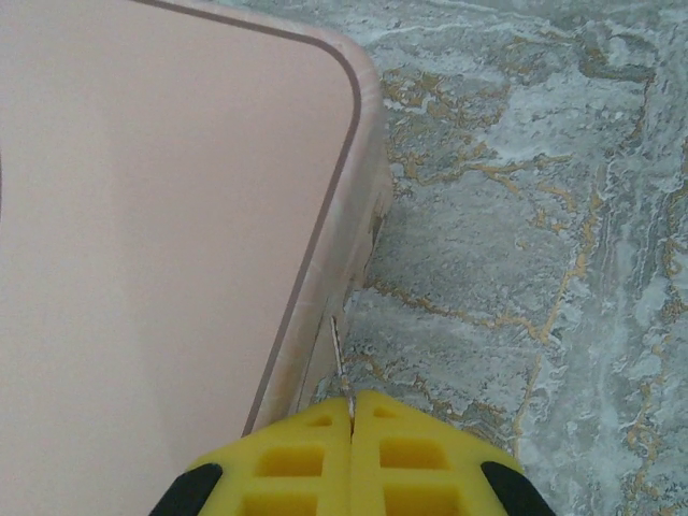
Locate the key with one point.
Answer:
(341, 360)

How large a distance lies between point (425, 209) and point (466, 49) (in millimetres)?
64

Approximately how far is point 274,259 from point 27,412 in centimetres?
6.2

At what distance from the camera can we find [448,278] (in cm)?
15.6

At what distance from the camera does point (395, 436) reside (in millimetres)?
72

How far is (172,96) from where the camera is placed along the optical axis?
87 millimetres

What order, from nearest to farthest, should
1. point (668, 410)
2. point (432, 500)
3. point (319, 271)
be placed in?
1. point (432, 500)
2. point (319, 271)
3. point (668, 410)

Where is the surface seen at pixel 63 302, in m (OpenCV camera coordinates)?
(-0.059, 0.009, 0.087)

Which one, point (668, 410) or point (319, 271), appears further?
point (668, 410)

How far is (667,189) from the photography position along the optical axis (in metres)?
0.145

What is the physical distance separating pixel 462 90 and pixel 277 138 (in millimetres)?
104

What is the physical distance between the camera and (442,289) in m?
0.156

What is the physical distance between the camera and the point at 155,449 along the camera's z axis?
81 millimetres

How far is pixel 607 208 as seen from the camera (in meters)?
0.148

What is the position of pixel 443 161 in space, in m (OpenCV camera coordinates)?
(0.037, -0.037, 0.159)

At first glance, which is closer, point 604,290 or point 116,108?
point 116,108

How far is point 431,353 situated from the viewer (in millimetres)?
155
